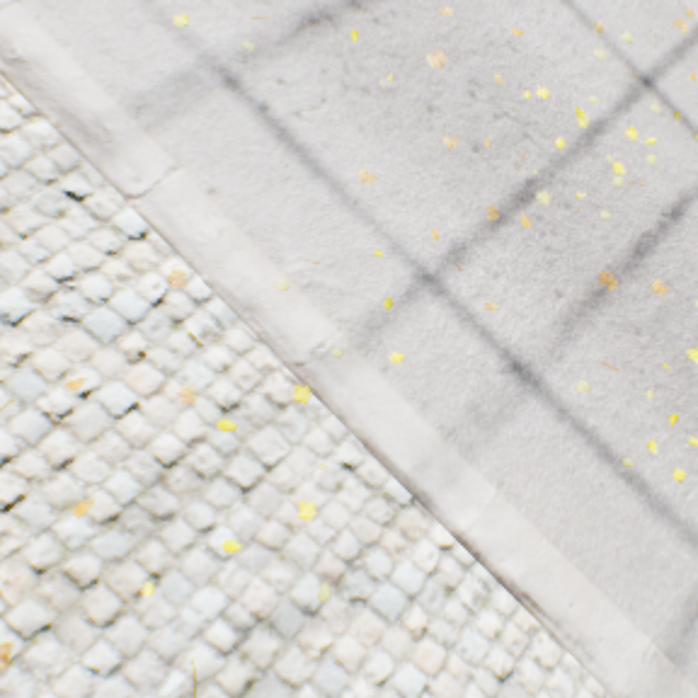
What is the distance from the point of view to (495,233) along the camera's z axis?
5.15 metres

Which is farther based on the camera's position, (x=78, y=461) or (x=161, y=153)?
(x=161, y=153)

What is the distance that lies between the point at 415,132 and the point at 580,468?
250cm

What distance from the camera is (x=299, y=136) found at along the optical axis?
504 centimetres

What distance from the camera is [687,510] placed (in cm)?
488

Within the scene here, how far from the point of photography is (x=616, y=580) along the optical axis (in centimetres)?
466

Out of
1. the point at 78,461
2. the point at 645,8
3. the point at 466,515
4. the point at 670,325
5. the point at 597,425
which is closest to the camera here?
the point at 78,461

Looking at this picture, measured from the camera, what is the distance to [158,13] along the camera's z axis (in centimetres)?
509

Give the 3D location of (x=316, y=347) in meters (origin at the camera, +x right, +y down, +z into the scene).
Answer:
(-0.15, -0.02, 4.69)

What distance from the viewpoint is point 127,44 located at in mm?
4979

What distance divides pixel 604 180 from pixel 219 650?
3912 millimetres

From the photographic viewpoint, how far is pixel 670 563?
15.6 feet

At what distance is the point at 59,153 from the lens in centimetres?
470

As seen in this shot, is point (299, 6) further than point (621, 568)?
Yes

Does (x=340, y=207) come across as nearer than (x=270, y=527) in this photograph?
No

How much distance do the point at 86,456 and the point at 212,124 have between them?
2.05m

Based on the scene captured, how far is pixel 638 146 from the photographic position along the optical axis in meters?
5.63

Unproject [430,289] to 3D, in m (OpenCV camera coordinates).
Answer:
(0.54, -0.39, 4.94)

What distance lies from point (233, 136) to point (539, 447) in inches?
106

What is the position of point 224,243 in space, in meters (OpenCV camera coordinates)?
(-0.68, -0.63, 4.75)

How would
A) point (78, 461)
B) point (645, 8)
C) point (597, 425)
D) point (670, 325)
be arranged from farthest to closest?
1. point (645, 8)
2. point (670, 325)
3. point (597, 425)
4. point (78, 461)

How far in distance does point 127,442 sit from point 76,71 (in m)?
2.20

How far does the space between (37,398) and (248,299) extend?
1143 millimetres
